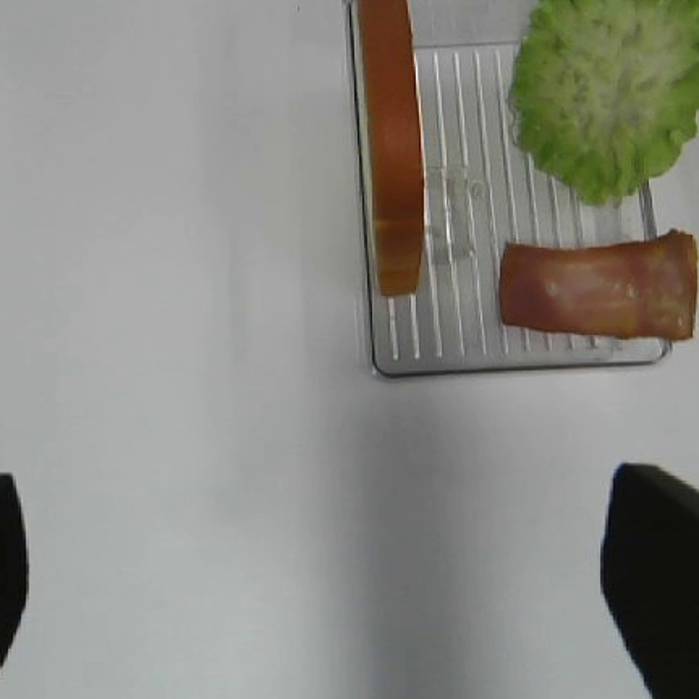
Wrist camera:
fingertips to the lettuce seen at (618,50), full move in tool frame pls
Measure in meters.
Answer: Right 0.147 m; up 0.055 m; forward 0.291 m.
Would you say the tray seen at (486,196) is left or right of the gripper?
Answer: Right.
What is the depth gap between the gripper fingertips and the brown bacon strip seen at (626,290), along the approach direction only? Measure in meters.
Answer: About 0.253 m.
